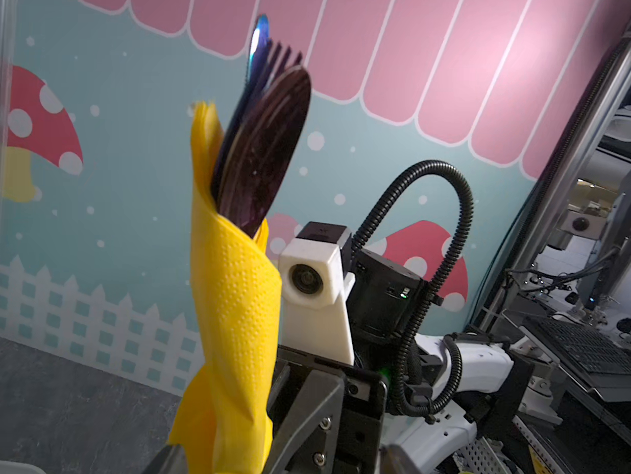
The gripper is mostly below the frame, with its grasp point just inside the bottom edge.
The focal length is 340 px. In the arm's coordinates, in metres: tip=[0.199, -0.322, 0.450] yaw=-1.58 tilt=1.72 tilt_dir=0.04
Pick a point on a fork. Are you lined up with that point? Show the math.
Fork: pixel (277, 63)
Where the gripper would land if lowered straight down: below the image
Gap right in the image ≈ -0.029 m
Gap up in the image ≈ 0.033 m
Image right, in the arm's axes = (cos(yaw), sin(yaw)) = (cos(-1.58), sin(-1.58)) = (-0.009, -1.000)
Image up, in the arm's axes = (-sin(yaw), cos(yaw)) = (1.000, -0.009)
Move = gap right × image right + gap up × image up = -0.029 × (-0.009, -1.000) + 0.033 × (1.000, -0.009) = (0.033, 0.029) m
Goal = tip + move = (0.199, -0.322) + (0.033, 0.029) = (0.232, -0.293) m
Length of the move = √(0.033² + 0.029²) = 0.044 m
Lined up (within 0.02 m)? 0.044 ≥ 0.02, so no
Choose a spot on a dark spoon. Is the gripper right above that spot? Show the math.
Dark spoon: pixel (269, 154)
Where the gripper would land if lowered straight down: below the image
Gap right in the image ≈ -0.024 m
Gap up in the image ≈ 0.029 m
Image right, in the arm's axes = (cos(yaw), sin(yaw)) = (cos(-1.58), sin(-1.58)) = (-0.009, -1.000)
Image up, in the arm's axes = (-sin(yaw), cos(yaw)) = (1.000, -0.009)
Move = gap right × image right + gap up × image up = -0.024 × (-0.009, -1.000) + 0.029 × (1.000, -0.009) = (0.029, 0.024) m
Goal = tip + move = (0.199, -0.322) + (0.029, 0.024) = (0.228, -0.298) m
Length of the move = √(0.029² + 0.024²) = 0.038 m
Lined up (within 0.02 m)? 0.038 ≥ 0.02, so no
